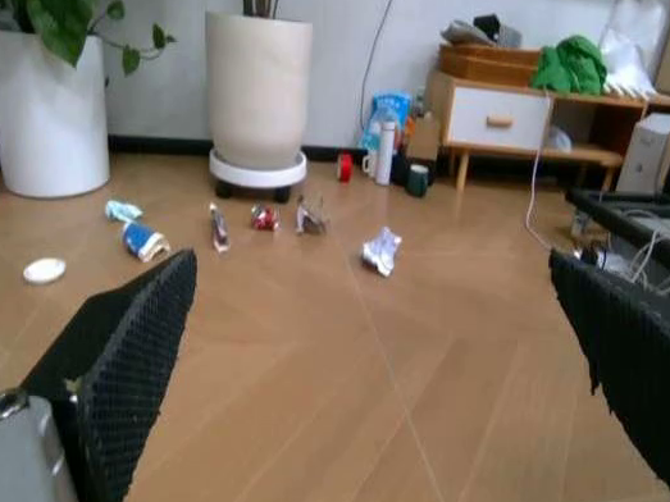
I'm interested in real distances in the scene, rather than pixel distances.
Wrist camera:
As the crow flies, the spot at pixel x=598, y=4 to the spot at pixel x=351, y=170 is 155.1cm.
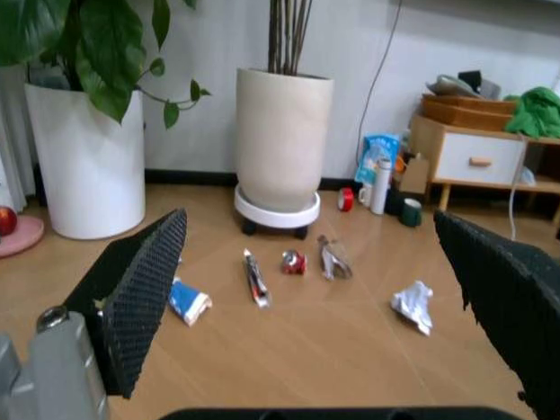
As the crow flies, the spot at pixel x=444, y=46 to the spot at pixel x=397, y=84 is 32.2cm.
